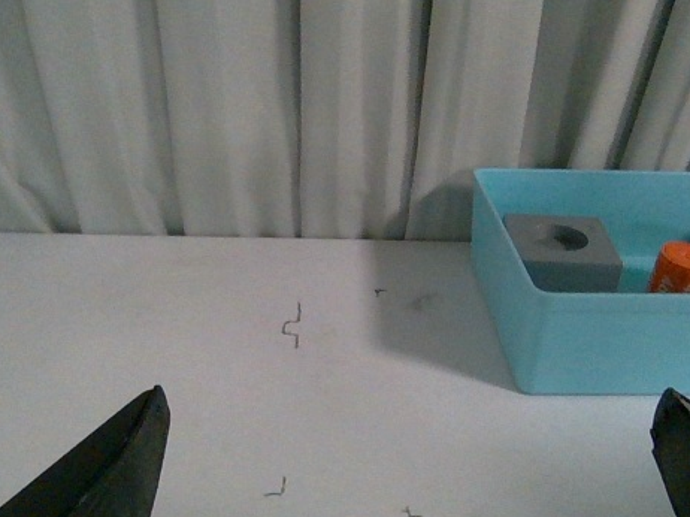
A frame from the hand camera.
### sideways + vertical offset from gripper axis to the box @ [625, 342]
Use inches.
right: 7.8 inches and down: 7.8 inches

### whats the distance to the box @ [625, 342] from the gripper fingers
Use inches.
15.5 inches

